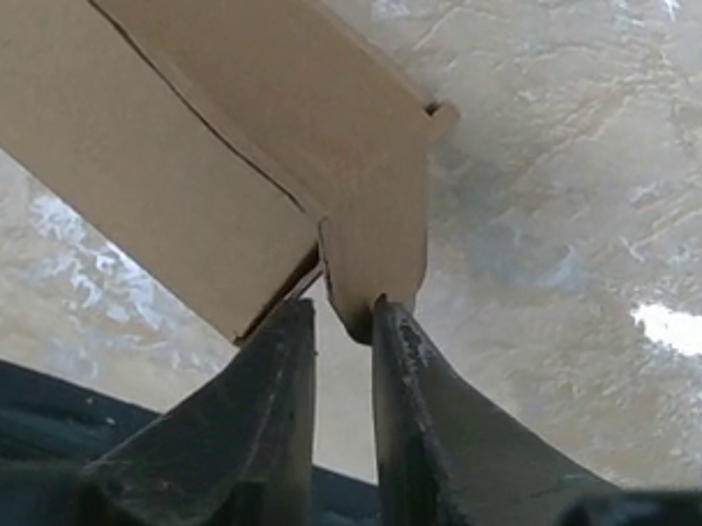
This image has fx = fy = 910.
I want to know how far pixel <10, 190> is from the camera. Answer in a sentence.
Pixel <10, 190> lies at roughly 279 mm from the camera.
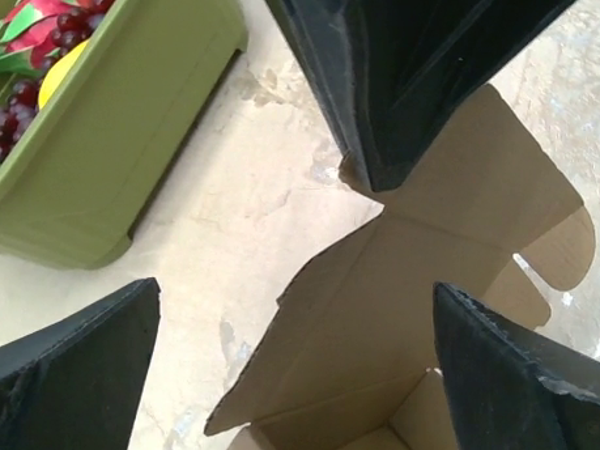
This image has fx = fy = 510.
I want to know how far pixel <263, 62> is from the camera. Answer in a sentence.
Pixel <263, 62> lies at roughly 546 mm from the camera.
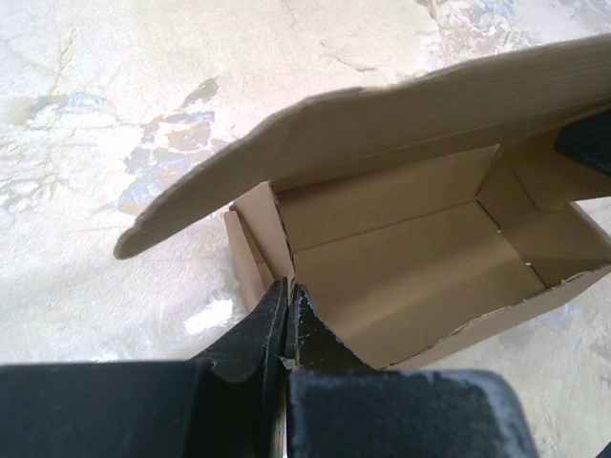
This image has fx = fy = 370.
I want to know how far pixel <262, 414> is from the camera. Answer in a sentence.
Pixel <262, 414> lies at roughly 57 mm from the camera.
